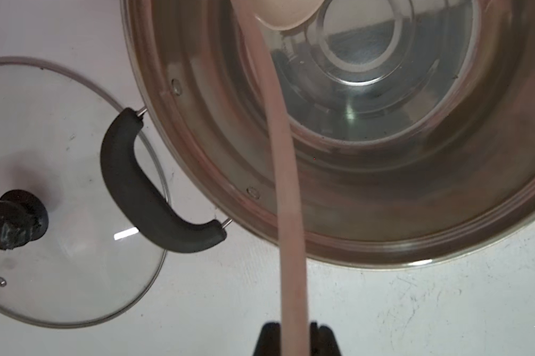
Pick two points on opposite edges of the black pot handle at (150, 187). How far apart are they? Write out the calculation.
True size ≈ 7.9 cm
Edges: (109, 127), (195, 252)
Size in pixels = √((195 − 109)² + (252 − 127)²) = 152 px
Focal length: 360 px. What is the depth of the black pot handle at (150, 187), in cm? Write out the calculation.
Distance from the camera = focal length × true size ÷ size in pixels = 360 × 7.9 ÷ 152 = 18.7 cm
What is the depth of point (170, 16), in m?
0.206
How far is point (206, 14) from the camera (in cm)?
23.9
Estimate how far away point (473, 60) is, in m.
0.295
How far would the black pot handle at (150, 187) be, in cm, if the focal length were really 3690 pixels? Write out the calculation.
Distance from the camera = focal length × true size ÷ size in pixels = 3690 × 7.9 ÷ 152 = 191.8 cm
